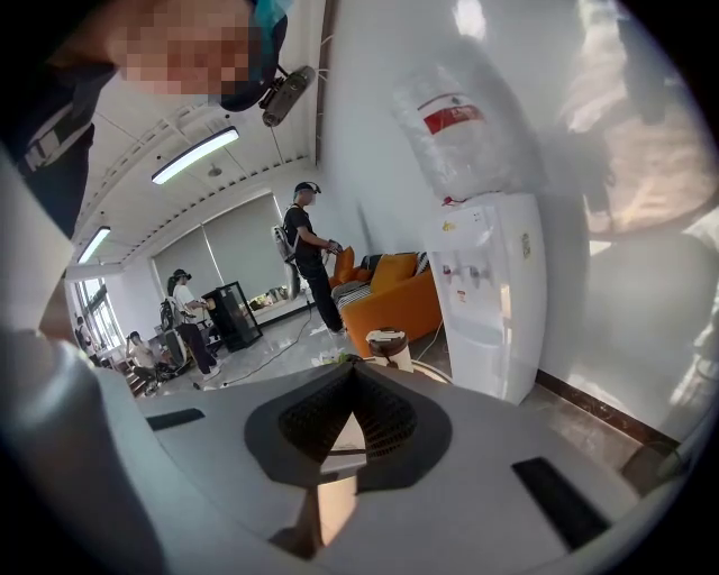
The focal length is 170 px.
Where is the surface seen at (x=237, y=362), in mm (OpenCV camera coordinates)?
(-1672, 1102, 1955)

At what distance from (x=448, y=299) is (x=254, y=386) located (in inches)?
25.69

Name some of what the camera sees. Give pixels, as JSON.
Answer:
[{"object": "water dispenser", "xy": [483, 292]}]

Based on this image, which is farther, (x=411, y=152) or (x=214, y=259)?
(x=214, y=259)

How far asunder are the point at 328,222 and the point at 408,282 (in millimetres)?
2408

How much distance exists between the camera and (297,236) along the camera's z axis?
5.401ft

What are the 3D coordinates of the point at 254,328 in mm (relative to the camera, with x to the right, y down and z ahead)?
(-1764, 774, 2600)

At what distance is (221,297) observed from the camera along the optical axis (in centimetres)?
220.4

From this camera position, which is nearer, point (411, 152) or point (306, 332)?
point (411, 152)

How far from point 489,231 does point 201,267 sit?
14.545ft

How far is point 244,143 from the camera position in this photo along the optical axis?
1769mm

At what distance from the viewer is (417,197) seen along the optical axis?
3.194ft

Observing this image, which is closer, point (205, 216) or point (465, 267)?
point (465, 267)

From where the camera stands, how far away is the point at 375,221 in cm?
171.7

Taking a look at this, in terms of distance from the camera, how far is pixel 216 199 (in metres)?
2.636

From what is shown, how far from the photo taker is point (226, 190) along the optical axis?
2649 mm

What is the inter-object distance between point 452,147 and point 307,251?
1532 millimetres

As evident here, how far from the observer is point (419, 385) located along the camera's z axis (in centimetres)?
7.1
